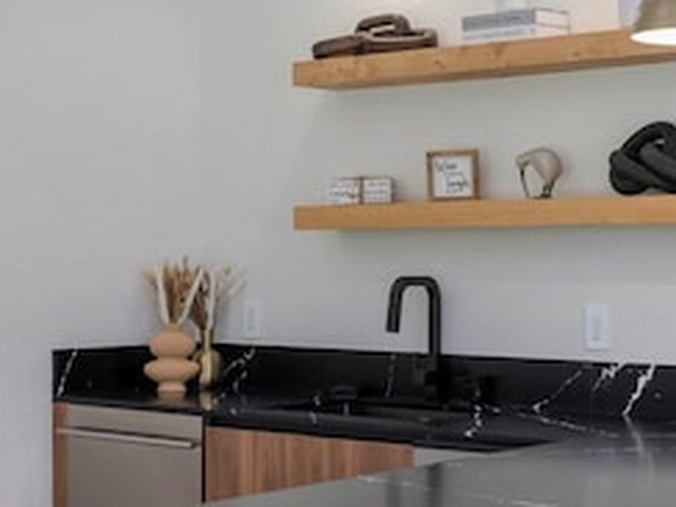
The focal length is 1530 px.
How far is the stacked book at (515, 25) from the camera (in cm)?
409.4
